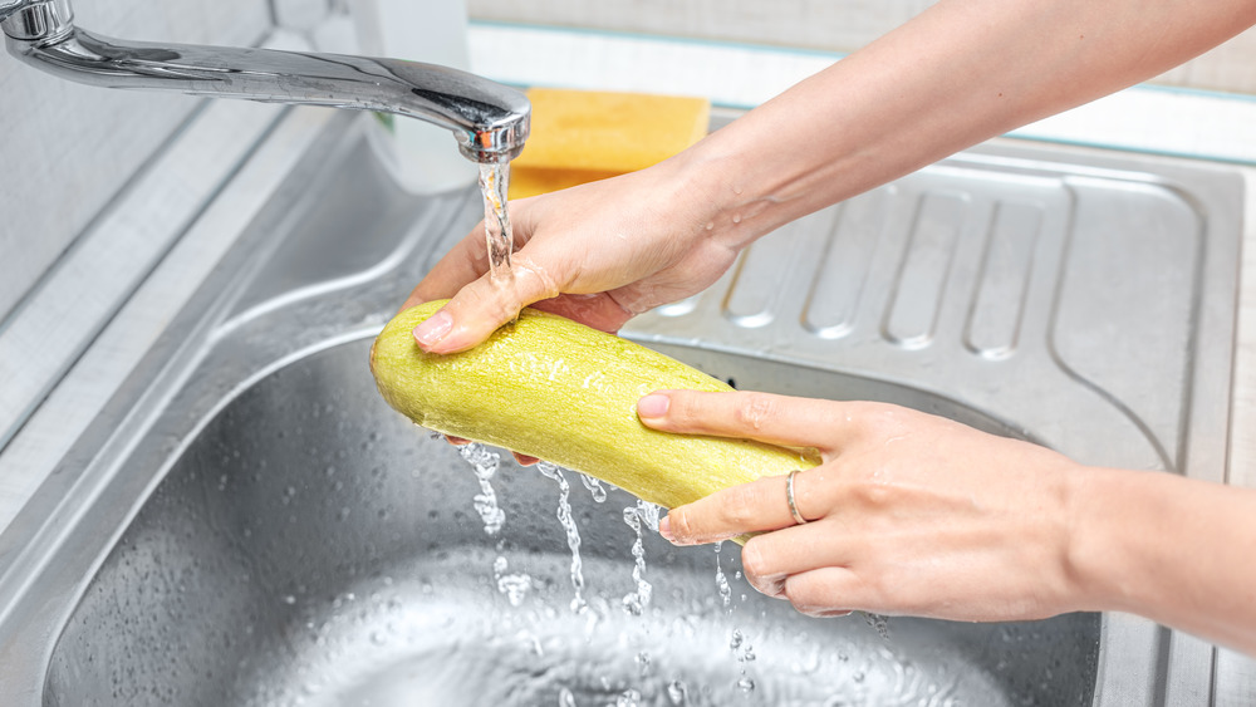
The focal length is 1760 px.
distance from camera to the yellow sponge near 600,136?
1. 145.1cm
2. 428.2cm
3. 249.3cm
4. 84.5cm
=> 4
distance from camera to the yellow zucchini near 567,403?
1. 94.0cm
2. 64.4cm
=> 2
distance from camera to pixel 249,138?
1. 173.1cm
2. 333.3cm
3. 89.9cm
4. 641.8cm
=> 3
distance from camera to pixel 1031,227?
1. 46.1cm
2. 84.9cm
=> 2
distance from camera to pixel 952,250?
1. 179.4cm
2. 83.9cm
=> 2
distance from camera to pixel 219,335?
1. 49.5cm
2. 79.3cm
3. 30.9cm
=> 2
